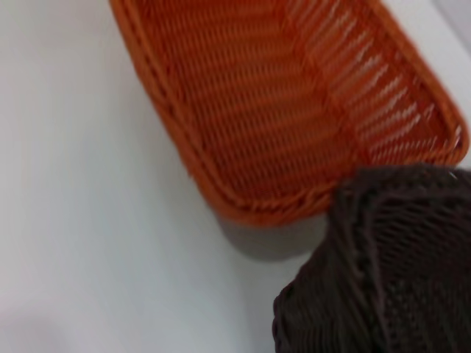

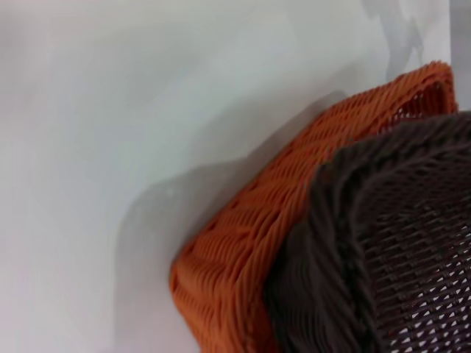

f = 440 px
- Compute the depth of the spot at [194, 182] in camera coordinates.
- Its depth is about 0.289 meters.
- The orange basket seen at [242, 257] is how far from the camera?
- Roughly 0.234 meters.
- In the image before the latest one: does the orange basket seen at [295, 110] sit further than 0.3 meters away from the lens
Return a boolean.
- true
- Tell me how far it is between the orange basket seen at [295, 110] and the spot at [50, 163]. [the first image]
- roughly 0.211 meters
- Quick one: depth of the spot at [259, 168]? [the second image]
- 0.339 meters.
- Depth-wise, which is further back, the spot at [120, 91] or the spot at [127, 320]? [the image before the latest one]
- It would be the spot at [120, 91].
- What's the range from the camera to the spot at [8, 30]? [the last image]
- Roughly 0.190 meters from the viewpoint.
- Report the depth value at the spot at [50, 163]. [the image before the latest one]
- It's about 0.336 meters away.
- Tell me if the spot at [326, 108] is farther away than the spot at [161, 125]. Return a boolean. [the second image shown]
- true
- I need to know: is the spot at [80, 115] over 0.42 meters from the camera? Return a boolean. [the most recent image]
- false
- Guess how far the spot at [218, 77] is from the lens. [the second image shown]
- Approximately 0.289 meters.
